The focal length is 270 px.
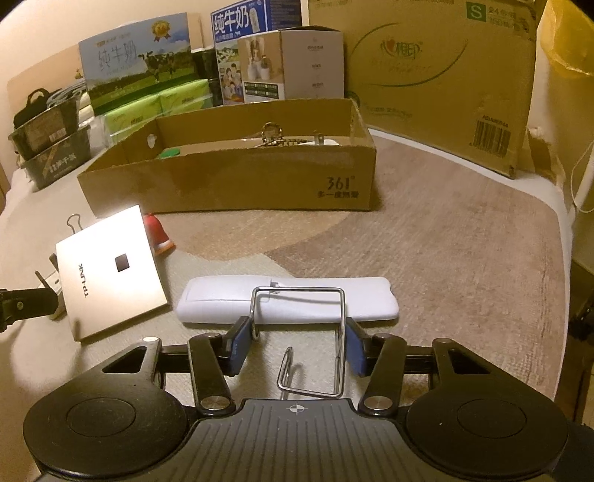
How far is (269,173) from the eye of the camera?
236mm

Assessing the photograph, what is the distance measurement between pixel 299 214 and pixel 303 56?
0.902 feet

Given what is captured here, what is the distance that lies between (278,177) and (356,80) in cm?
31.3

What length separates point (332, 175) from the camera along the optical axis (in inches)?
9.23

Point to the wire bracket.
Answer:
(343, 333)

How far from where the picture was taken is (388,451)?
0.137 feet

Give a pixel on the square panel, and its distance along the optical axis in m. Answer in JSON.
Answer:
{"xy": [111, 272], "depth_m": 0.177}

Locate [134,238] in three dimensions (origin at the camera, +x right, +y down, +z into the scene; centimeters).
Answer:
(-12.5, -1.4, 18.9)

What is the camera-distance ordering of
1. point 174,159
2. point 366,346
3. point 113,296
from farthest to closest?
point 174,159 → point 113,296 → point 366,346

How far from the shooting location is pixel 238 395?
14.1cm

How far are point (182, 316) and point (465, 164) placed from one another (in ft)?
1.327

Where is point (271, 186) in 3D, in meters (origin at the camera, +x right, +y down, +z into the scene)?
(-0.022, -0.064, 0.246)

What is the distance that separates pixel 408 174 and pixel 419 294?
0.617 feet

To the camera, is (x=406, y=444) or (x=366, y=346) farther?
(x=366, y=346)

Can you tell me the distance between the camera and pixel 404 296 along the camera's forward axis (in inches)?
7.28

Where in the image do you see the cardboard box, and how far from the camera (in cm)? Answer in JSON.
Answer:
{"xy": [230, 181], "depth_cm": 24.4}

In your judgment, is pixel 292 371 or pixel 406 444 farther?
pixel 292 371

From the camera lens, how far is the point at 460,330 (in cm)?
15.8

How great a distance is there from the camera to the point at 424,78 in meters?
0.319

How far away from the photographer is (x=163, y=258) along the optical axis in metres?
0.225
